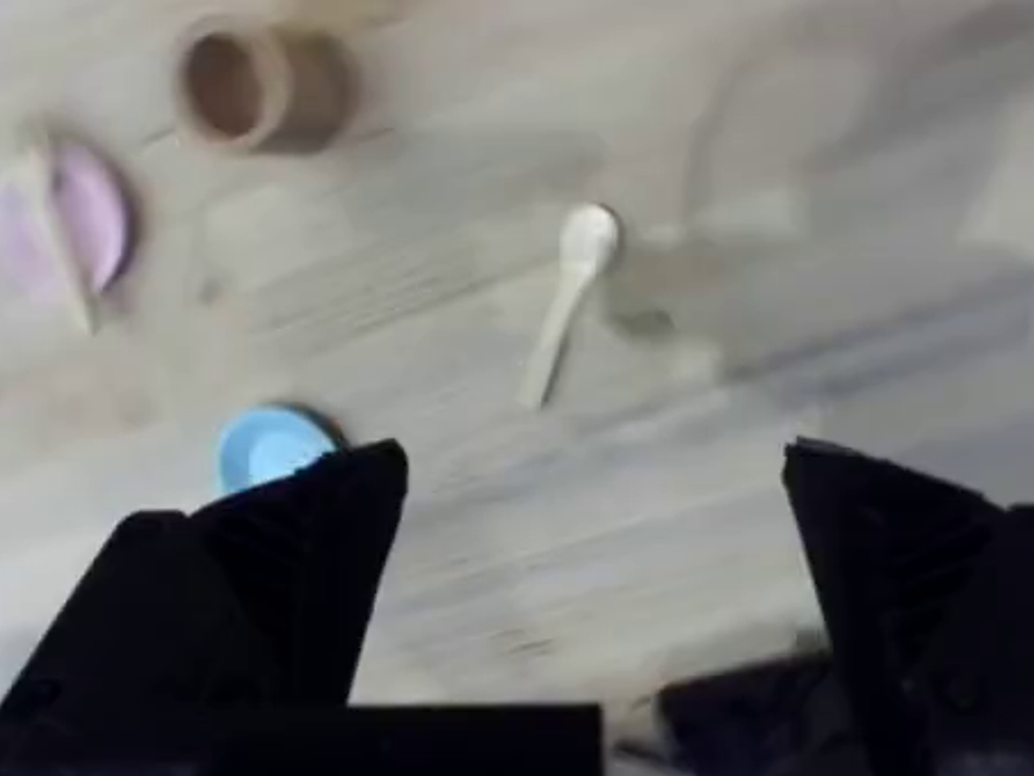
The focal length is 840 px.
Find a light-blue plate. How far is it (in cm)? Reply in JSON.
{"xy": [275, 441], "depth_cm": 46.9}
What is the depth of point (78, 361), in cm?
48.3
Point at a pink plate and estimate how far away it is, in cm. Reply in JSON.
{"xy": [92, 208], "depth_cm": 45.0}
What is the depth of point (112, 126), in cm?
44.4
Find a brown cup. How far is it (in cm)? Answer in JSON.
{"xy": [286, 122], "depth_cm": 37.5}
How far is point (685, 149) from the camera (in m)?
0.395
